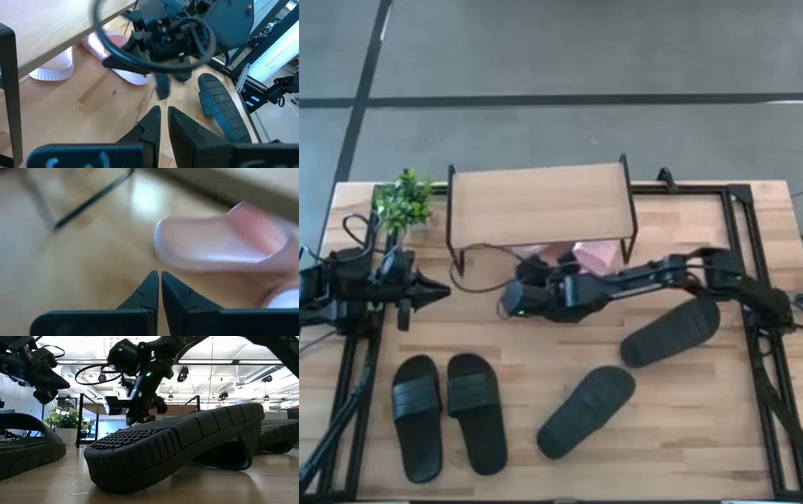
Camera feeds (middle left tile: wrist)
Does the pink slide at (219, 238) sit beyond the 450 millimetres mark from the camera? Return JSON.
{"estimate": false}
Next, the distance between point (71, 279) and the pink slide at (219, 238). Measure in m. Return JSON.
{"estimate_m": 0.236}
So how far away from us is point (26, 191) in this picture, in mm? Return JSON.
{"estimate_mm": 262}
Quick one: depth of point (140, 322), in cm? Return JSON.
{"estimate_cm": 3.4}
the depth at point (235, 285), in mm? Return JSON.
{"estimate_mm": 225}
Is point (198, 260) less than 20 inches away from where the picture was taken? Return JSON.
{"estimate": true}
